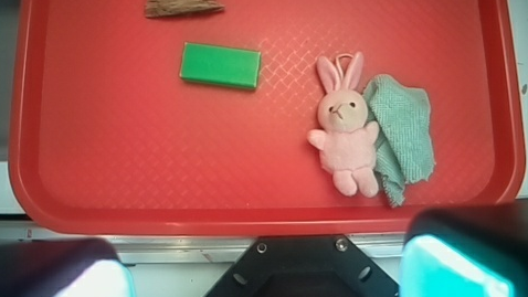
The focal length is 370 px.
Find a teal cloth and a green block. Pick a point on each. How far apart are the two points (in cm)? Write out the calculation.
Teal cloth: at (400, 109), depth ≈ 28.1 cm
Green block: at (215, 65), depth ≈ 29.6 cm
Difference across the image ≈ 14.9 cm
Depth difference = 29.6 - 28.1 = 1.5 cm
Straight-line distance = sqrt(difference across the image^2 + depth difference^2) = sqrt(14.9^2 + 1.5^2) = 15.0 cm
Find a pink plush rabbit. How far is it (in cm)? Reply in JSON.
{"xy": [346, 142], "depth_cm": 27.4}
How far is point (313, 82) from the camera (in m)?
0.306
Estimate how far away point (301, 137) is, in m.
0.300
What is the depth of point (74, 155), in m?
0.298
